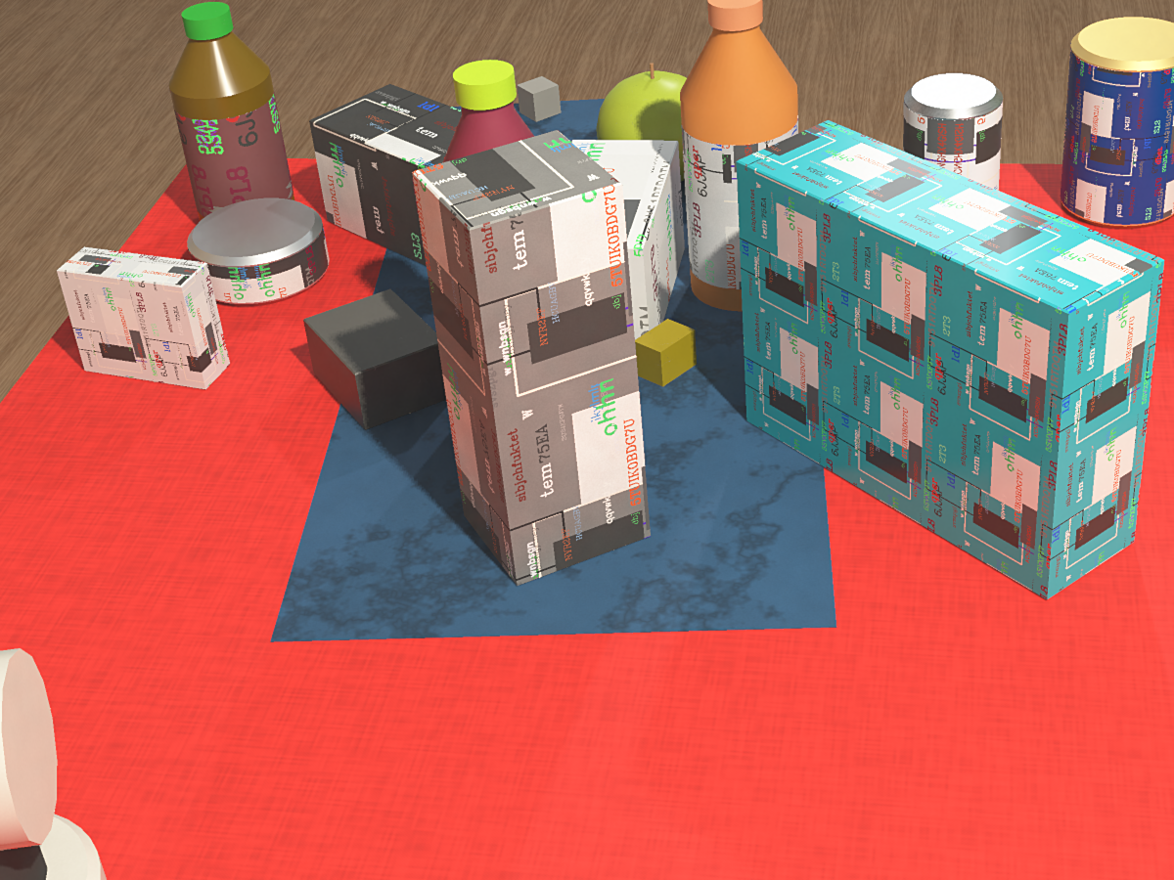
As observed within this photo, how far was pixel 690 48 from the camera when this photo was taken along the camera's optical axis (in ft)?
10.479

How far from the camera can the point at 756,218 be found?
0.920 m

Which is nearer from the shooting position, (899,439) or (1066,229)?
(1066,229)

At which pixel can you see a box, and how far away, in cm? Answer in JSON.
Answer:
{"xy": [949, 349], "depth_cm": 84.4}

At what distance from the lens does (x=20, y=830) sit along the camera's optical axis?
2.168 feet

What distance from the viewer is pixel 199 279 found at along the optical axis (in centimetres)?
105.1

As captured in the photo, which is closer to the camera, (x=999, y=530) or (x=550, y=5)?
(x=999, y=530)

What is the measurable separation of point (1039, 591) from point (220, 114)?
604 millimetres

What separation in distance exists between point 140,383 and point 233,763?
0.337 meters

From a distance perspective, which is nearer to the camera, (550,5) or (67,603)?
(67,603)

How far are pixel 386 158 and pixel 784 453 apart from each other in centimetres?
33.8

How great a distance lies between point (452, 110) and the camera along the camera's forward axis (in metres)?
1.187

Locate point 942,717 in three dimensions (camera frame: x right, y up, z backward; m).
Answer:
(0.154, -0.120, -0.806)

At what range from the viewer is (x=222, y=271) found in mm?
1135

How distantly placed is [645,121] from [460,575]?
1.305 ft

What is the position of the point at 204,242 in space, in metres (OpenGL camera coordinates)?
(-0.237, 0.123, -1.151)

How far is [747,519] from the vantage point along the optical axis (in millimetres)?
932

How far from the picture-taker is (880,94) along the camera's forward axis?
2980 millimetres
